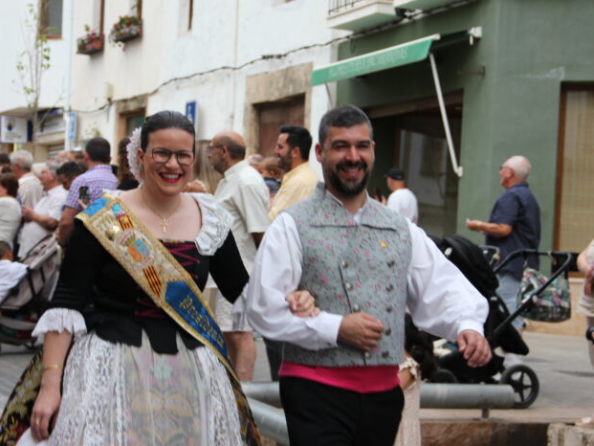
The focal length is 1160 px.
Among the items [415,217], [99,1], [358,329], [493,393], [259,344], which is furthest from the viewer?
[99,1]

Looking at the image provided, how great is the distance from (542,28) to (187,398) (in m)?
10.6

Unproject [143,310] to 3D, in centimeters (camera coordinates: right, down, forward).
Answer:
(-53, 30, 399)

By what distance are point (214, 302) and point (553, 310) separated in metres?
2.54

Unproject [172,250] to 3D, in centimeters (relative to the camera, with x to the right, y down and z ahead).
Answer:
(-44, 10, 407)

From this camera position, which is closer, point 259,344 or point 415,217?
point 259,344

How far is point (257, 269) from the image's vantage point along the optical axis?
3.94 meters

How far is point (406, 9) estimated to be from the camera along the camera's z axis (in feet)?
49.4

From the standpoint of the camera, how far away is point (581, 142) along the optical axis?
13.8 metres

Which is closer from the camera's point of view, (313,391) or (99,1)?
(313,391)

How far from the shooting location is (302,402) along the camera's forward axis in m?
3.88

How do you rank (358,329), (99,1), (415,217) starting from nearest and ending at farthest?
1. (358,329)
2. (415,217)
3. (99,1)

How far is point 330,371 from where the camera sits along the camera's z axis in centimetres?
388

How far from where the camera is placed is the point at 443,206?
614 inches

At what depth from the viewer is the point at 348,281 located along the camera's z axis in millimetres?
3891

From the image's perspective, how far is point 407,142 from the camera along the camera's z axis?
1656 cm

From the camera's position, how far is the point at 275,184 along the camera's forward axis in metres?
11.7

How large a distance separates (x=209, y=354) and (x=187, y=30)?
18.5m

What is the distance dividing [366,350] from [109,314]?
2.93 ft

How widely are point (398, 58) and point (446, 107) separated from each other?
1.25 m

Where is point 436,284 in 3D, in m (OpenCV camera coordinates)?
(0.49, 0.22, 4.09)

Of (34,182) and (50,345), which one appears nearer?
(50,345)

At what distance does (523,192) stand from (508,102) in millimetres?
4136
